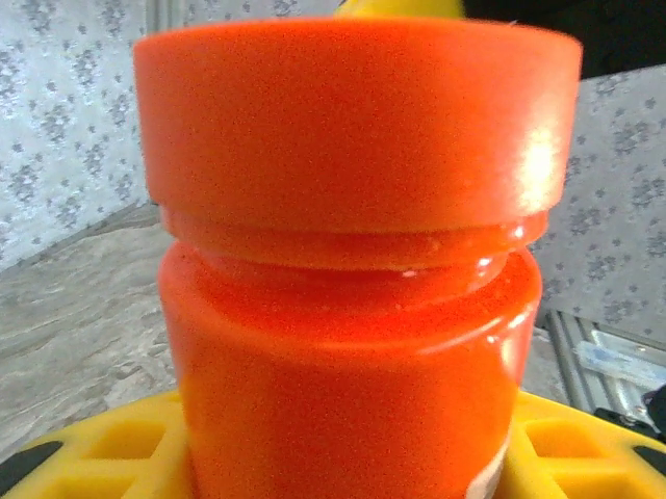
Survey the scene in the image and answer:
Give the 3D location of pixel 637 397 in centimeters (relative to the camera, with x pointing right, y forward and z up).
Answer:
(40.1, 54.0, -19.8)

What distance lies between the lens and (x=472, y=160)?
42 mm

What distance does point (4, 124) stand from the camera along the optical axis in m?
0.46

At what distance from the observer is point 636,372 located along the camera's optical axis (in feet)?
1.84

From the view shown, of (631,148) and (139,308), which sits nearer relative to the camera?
(139,308)

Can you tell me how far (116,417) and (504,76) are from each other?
0.250 ft

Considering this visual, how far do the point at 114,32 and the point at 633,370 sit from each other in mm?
872

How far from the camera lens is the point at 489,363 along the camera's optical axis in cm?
4.9

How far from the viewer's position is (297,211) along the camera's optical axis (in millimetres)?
43

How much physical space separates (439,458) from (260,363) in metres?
0.03

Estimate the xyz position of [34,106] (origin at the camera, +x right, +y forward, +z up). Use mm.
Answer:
(-369, 492, 175)

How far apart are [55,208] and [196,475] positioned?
24.96 inches

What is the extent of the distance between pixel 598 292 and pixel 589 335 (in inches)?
2.82

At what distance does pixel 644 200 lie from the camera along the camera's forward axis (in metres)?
0.58

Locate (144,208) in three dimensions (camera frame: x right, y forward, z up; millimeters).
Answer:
(-339, 711, 73)

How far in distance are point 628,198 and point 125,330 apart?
692 mm

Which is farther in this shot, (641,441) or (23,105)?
(23,105)

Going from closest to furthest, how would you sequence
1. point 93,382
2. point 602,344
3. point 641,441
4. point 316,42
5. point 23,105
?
point 316,42 → point 641,441 → point 93,382 → point 23,105 → point 602,344

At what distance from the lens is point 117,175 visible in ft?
2.17

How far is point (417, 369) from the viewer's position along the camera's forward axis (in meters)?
0.04

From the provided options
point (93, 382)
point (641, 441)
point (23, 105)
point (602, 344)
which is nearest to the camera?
point (641, 441)

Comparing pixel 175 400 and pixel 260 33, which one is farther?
pixel 175 400

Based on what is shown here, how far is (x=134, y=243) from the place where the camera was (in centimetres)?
61.5
